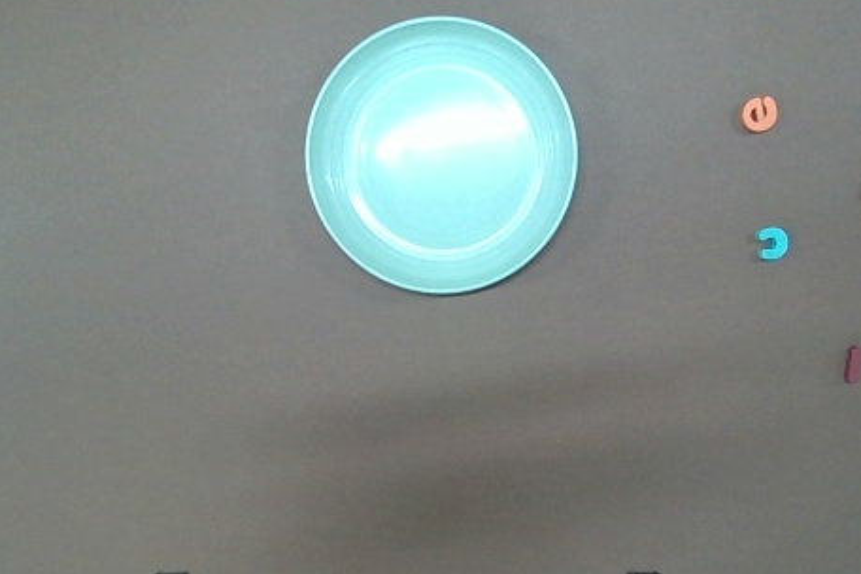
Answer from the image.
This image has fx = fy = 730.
Does the plate @ (440, 148) measure wider than 80 millimetres across? Yes or no?
Answer: yes
What's the distance to the plate @ (440, 148) from the camera position?
Answer: 547 millimetres
